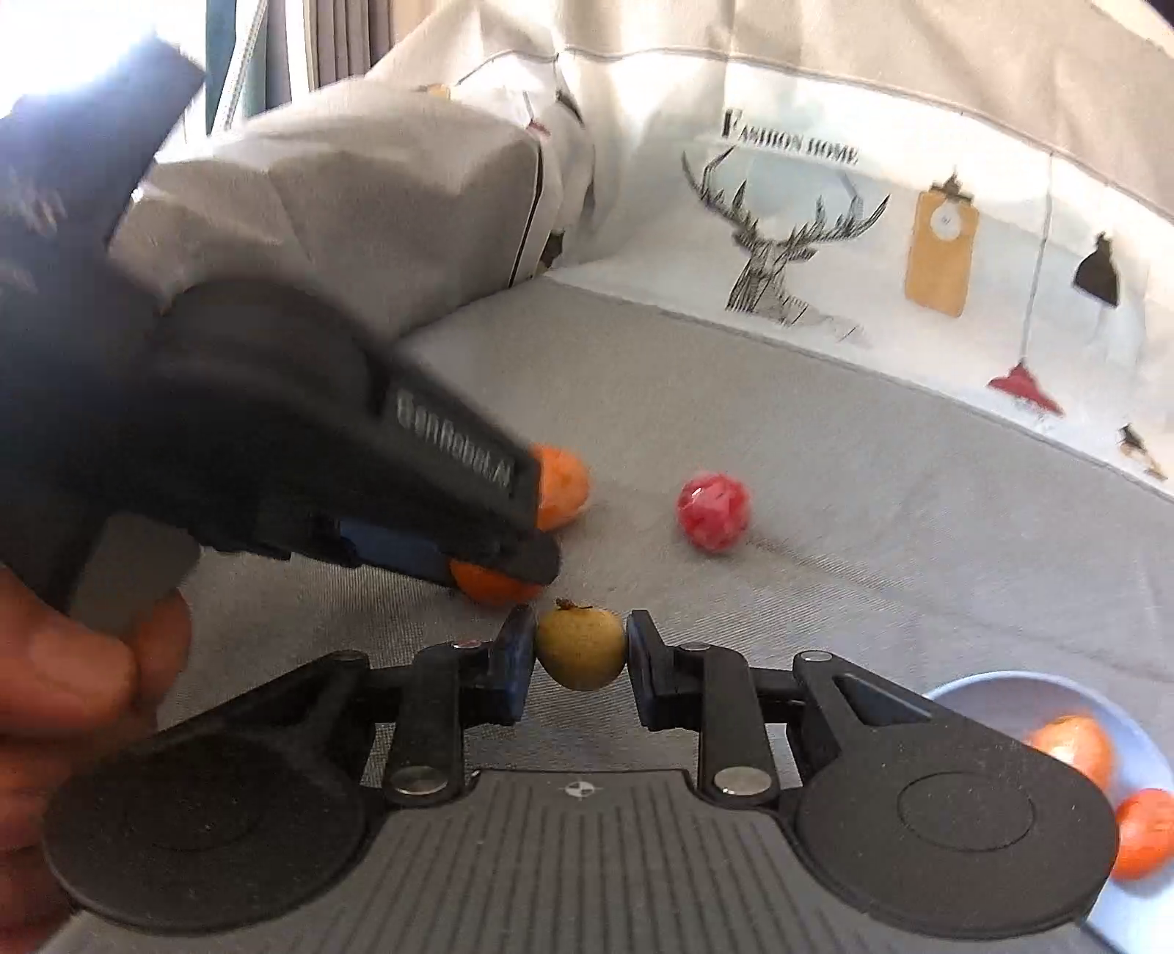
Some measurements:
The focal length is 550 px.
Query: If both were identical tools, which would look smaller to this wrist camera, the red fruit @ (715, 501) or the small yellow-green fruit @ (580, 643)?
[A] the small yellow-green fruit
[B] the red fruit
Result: [B] the red fruit
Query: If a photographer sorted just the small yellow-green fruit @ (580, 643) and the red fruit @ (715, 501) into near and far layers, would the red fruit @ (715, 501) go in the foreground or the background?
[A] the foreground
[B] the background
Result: [B] the background
